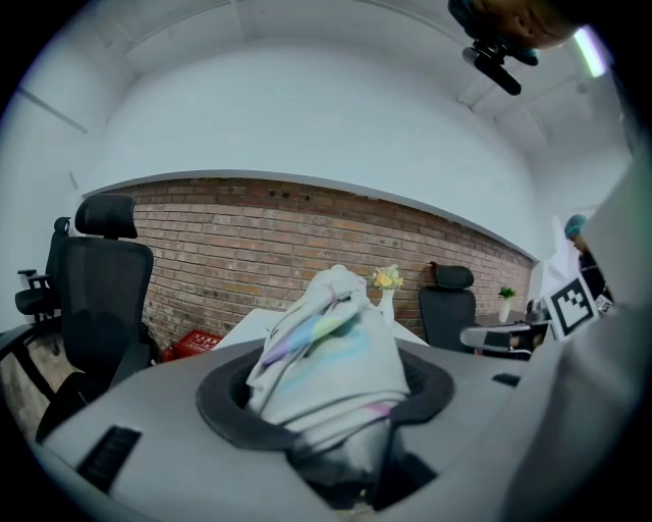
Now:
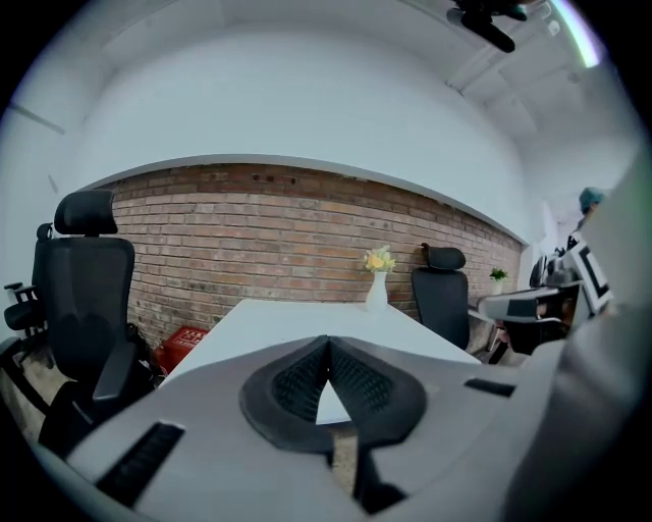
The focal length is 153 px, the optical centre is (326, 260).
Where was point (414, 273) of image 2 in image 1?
[421, 291]
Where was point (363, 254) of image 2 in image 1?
[372, 271]
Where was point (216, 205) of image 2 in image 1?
[233, 217]
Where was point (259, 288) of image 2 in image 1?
[270, 299]
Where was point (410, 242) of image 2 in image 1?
[419, 260]
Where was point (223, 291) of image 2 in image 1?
[235, 299]
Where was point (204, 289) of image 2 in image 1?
[217, 296]
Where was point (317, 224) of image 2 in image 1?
[328, 241]
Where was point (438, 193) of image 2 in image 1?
[448, 212]
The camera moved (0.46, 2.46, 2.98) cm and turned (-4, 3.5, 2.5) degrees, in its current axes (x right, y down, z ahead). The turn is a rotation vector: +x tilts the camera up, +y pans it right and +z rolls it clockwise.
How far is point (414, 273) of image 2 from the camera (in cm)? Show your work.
Match in image 1: (421, 291)
Lens distortion: too large to triangulate
Depth by eye ~ 76.0 cm
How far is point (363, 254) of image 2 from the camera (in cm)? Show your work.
Match in image 1: (372, 271)
Lens distortion: small
Without the rotation = (372, 271) rotated by (4, -3.5, -2.5) degrees = (362, 258)
Disparity in y = 258 - 254 = 4 px, too small to triangulate
Depth by eye ~ 83.5 cm
